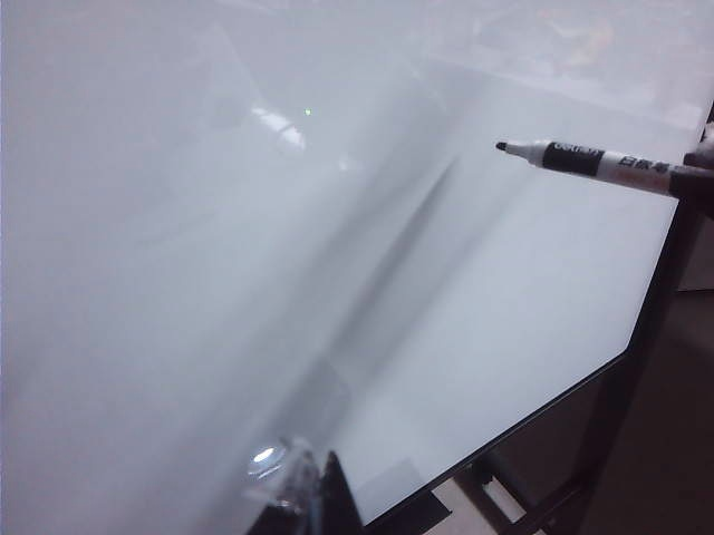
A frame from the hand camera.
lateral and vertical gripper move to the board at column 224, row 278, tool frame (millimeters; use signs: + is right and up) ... (-66, -52)
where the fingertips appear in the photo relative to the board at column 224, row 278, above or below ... below
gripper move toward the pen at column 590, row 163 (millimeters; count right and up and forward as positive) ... (+118, +3, +182)
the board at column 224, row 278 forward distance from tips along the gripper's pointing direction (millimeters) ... 162
